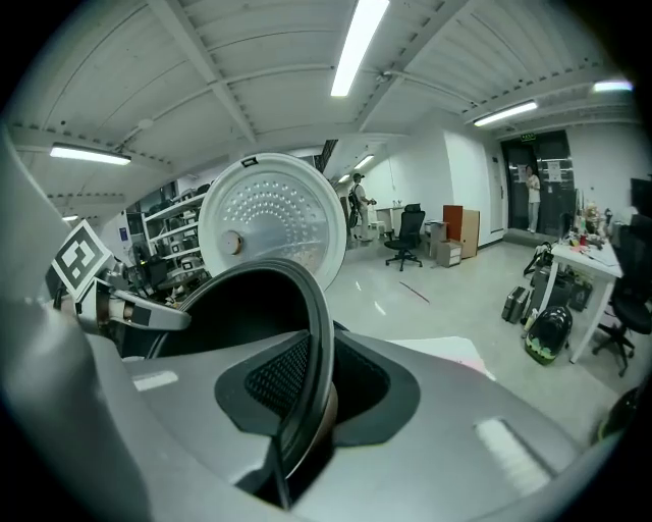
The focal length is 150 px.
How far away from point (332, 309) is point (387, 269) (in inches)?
51.53

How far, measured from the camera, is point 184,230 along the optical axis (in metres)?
2.295

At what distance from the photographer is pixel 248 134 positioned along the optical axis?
1980mm

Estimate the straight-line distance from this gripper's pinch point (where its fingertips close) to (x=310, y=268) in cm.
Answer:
15.4

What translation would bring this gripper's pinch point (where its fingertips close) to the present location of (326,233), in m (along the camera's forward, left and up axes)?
(0.133, -0.012, 0.088)

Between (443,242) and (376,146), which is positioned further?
(376,146)

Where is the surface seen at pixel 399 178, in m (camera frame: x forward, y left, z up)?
(3.423, -1.927, 1.951)

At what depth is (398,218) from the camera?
11.446 feet

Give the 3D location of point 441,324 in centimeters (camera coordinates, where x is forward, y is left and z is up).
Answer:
(117.3, -111.2, -64.5)

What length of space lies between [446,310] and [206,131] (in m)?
4.050

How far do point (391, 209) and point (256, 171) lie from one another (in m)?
4.139

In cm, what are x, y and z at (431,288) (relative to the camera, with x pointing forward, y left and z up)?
(175.7, -141.3, -41.6)

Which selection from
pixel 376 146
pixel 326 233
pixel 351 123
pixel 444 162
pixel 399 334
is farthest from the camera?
pixel 376 146

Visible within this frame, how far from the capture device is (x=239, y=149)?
232.2cm

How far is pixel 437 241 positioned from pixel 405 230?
59.8 cm

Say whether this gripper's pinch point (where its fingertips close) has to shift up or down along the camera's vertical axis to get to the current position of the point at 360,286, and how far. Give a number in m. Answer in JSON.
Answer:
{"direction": "down", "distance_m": 0.392}

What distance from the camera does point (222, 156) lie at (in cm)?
233.0

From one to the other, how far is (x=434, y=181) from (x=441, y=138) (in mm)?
835

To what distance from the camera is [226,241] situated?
24.5cm

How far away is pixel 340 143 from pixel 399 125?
1509 millimetres

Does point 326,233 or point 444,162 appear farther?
point 444,162

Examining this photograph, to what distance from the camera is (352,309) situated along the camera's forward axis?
171.9 centimetres

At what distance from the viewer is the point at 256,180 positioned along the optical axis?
228mm

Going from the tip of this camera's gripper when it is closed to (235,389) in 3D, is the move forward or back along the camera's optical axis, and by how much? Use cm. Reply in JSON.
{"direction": "back", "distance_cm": 5.4}

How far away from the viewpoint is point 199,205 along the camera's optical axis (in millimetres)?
2500

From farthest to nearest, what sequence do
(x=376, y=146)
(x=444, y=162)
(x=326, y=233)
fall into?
(x=376, y=146) > (x=444, y=162) > (x=326, y=233)
